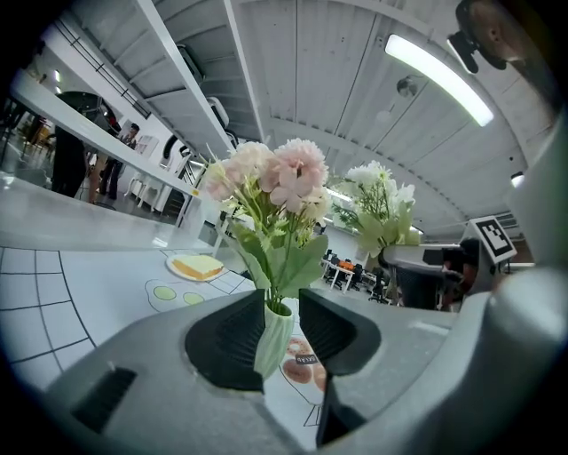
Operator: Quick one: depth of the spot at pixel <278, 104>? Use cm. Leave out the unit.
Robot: 177.8
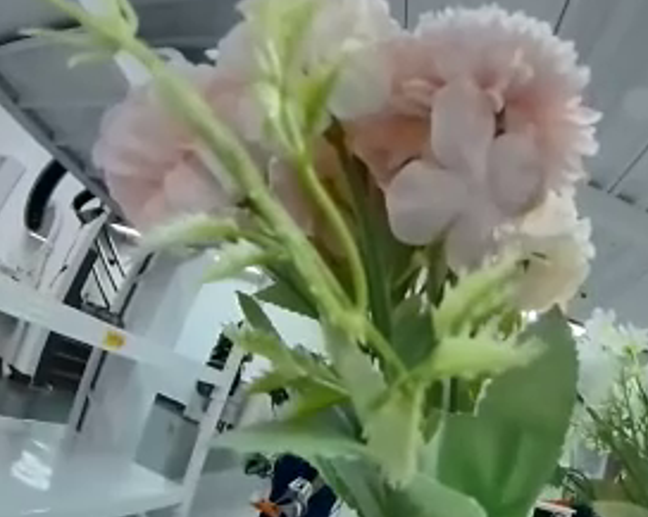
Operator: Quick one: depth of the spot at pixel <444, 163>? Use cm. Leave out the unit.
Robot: 8.6
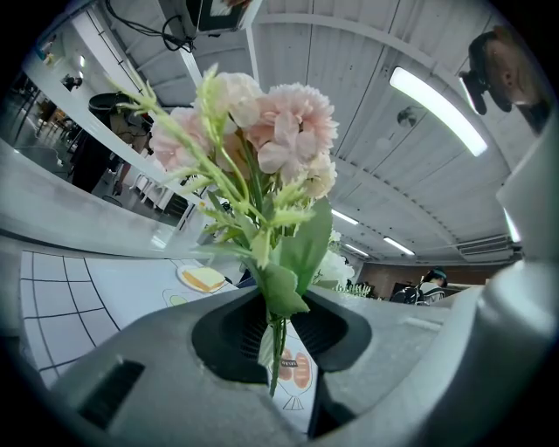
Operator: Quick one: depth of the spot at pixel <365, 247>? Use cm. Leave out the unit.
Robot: 432.1
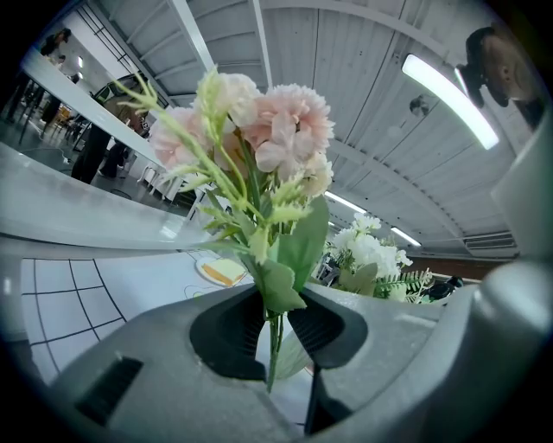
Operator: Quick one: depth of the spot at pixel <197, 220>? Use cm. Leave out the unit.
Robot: 152.6
